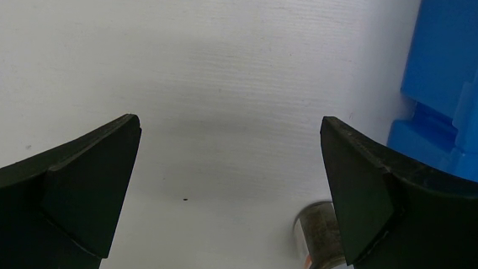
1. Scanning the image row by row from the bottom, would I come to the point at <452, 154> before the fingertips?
Yes.
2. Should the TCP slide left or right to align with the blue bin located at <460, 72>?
Right, that's it.
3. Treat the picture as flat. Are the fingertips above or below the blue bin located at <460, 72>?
In the picture, the fingertips are below the blue bin located at <460, 72>.
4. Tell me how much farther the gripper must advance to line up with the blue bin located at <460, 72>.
Roughly 6.3 centimeters.
